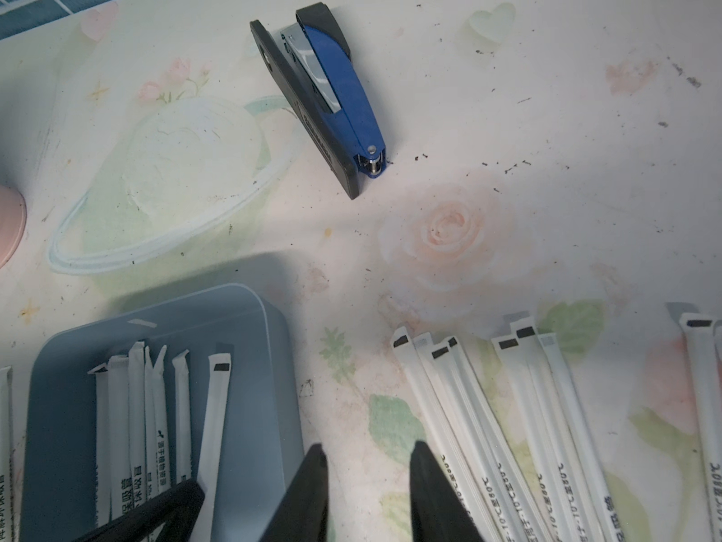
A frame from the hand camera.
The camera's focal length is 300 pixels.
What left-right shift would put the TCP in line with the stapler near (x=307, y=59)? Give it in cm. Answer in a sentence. I need to move sideways to line up with the stapler near (x=307, y=59), and the move is 4.3 cm left.
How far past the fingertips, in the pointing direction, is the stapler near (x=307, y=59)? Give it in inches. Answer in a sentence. Measured along the approach axis, the fingertips are short of the stapler near (x=307, y=59) by 8.7 in.
